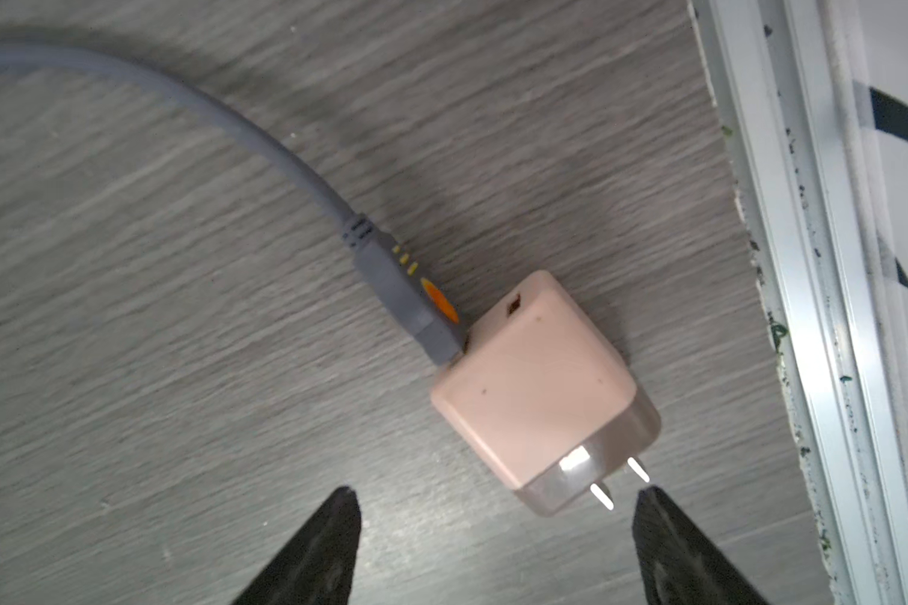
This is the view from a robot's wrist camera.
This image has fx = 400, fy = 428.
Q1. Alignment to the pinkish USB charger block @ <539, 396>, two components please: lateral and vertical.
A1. Right by 8 millimetres and up by 20 millimetres

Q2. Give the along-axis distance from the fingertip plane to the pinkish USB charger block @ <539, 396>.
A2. 13 millimetres

